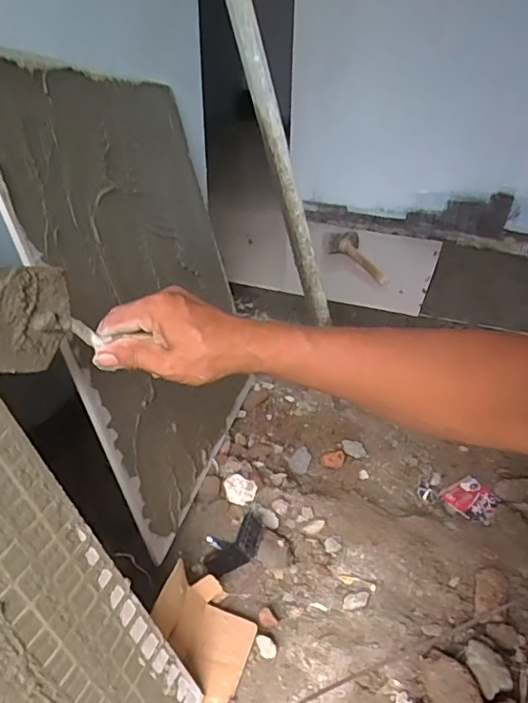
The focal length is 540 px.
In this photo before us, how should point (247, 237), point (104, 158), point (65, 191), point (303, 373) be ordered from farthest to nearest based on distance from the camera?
point (247, 237) > point (104, 158) > point (65, 191) > point (303, 373)

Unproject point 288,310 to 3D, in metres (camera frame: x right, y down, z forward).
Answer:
(0.070, -0.110, 1.485)

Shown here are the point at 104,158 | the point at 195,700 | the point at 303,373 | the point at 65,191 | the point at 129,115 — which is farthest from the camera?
the point at 129,115

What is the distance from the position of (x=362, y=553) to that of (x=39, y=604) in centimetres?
47.8

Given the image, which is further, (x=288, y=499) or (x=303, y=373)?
(x=288, y=499)

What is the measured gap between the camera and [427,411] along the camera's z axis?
1.326 ft

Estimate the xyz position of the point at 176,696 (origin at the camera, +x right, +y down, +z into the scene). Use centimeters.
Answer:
(-9.1, 36.0, 53.5)

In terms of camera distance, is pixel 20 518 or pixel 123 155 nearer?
pixel 20 518

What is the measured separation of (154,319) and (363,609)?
0.496 m

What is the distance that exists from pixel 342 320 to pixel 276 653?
1009 mm

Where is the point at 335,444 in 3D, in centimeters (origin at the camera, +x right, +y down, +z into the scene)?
(14.3, 18.6, 105.0)

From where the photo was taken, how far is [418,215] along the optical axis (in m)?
1.953

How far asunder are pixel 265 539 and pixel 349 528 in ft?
0.451

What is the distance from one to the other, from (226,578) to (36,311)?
1.548 feet

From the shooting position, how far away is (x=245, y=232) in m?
1.769

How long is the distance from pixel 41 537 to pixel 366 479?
65.3 centimetres

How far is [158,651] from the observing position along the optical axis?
523 mm

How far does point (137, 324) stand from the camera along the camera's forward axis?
43.1 cm

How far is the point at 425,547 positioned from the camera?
781 mm

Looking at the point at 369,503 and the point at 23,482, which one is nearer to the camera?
the point at 23,482

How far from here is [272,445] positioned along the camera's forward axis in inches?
39.47

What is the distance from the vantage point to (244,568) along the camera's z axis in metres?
0.741

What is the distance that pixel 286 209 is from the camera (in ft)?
3.199
